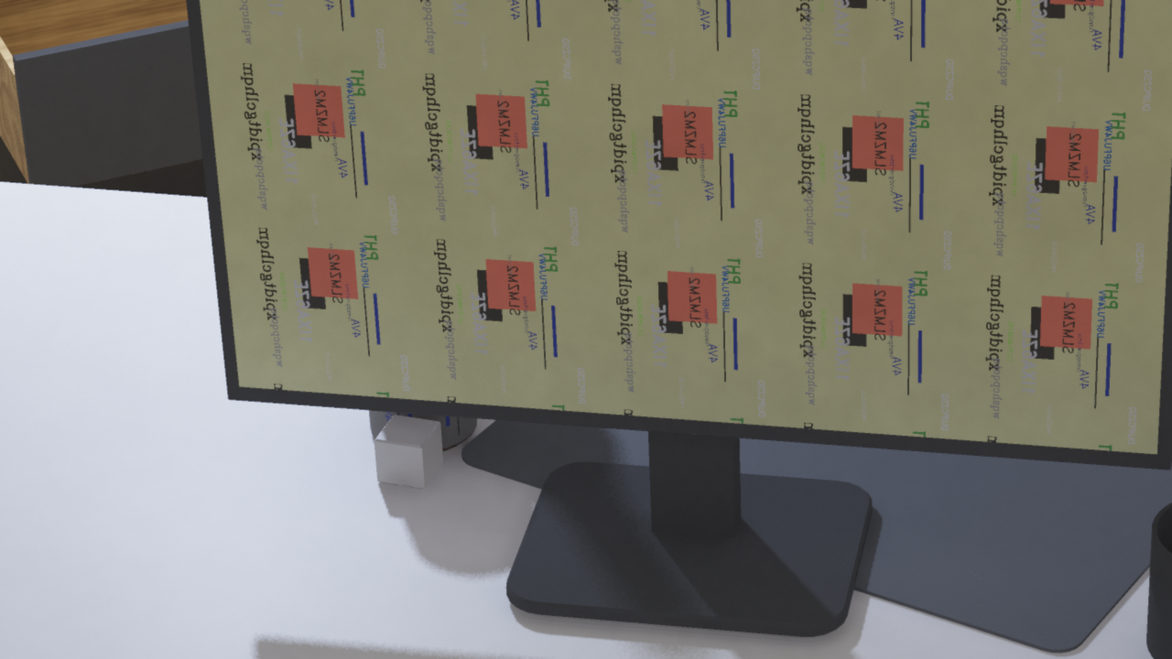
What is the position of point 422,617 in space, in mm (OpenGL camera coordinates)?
(-104, -184, -2293)

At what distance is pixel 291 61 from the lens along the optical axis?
220.8 cm

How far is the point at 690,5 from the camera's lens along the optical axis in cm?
213.4

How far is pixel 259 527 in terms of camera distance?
2390 mm

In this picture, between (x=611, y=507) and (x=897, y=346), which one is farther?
(x=611, y=507)

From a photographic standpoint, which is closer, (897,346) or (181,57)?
(897,346)

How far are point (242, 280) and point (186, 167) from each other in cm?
135.7

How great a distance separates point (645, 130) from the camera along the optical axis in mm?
2183

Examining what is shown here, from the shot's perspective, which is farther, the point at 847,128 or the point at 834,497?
the point at 834,497

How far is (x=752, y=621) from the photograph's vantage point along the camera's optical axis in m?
2.255

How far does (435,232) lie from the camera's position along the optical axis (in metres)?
2.249

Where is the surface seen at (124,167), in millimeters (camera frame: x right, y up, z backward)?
(-440, 154, -3430)

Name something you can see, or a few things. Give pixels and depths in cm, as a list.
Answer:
- monitor [701, 254]: 221.9 cm

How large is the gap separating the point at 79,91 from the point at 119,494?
3.326 feet

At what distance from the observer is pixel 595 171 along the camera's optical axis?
7.232ft

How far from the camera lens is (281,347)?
7.601 ft

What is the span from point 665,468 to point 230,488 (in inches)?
12.37

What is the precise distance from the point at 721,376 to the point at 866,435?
98 mm
